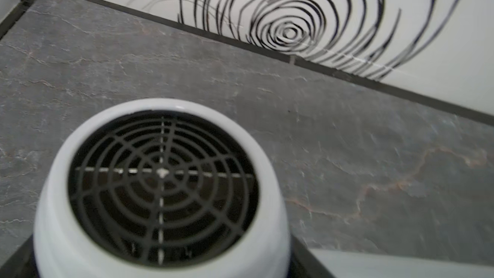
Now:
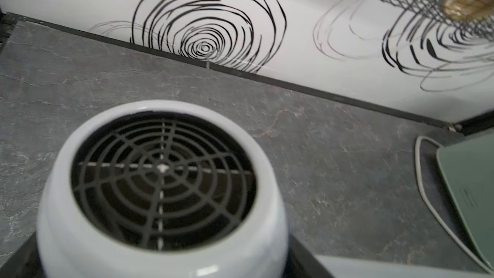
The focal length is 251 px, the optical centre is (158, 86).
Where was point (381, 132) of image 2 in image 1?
out of view
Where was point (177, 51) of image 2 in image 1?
[244, 36]
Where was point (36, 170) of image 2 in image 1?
[10, 171]
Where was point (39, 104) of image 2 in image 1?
[40, 86]
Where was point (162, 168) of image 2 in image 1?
moved
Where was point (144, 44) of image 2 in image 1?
[197, 25]
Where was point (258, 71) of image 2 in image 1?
[386, 77]
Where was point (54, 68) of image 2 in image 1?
[71, 44]
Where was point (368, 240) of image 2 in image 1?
out of view
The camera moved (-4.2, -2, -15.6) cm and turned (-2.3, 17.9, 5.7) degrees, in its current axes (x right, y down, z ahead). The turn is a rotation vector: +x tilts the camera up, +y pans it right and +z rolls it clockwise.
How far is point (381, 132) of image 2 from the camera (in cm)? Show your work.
Same point in image 1: out of view, so can't triangulate
Estimated depth ≈ 58.0 cm
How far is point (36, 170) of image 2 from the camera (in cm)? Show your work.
Same point in image 1: (10, 171)
Lens distortion: small, but non-square pixels can throw off triangulation
Estimated depth ≈ 36.2 cm
